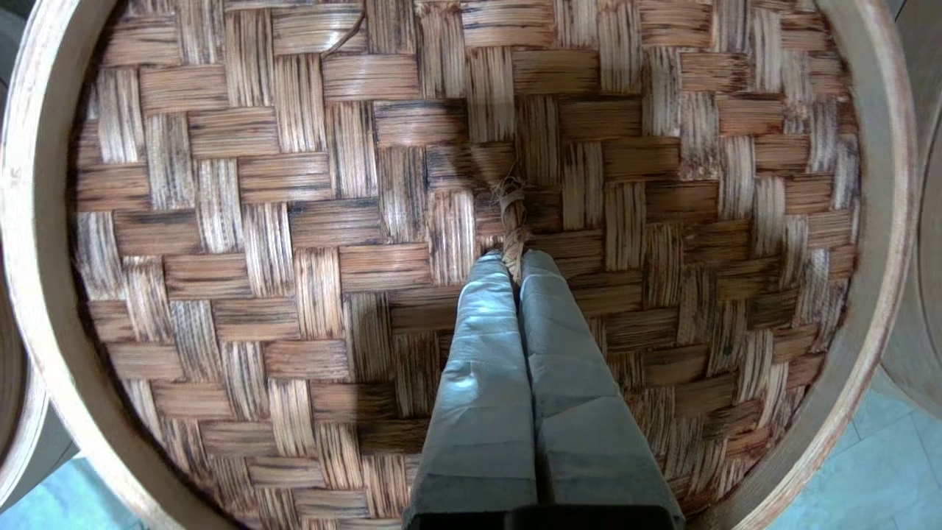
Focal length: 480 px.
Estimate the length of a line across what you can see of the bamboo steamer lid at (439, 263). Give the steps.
True size ≈ 26.3 cm
Edges: (75, 263), (902, 263)
Apparent size = 902 - 75 = 827 px
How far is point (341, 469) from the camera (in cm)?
15.9
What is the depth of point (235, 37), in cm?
13.1
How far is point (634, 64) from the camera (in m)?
0.141
